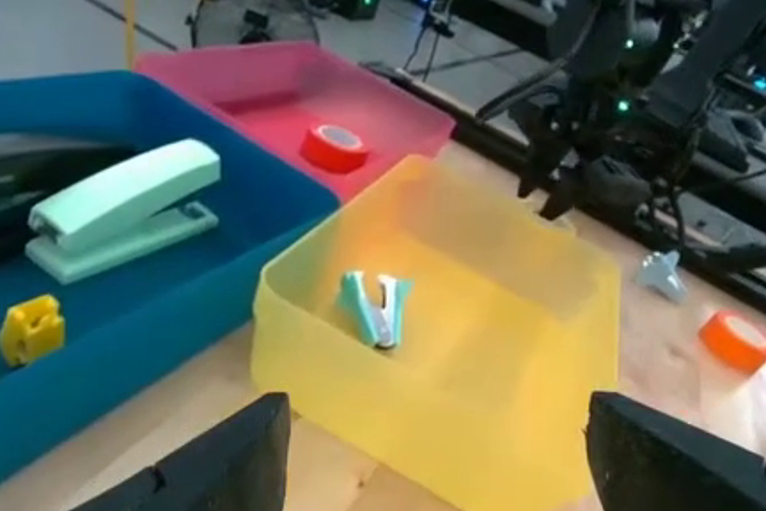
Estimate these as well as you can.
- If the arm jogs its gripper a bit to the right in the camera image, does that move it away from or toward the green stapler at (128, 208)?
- away from
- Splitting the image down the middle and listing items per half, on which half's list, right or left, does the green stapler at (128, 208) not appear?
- right
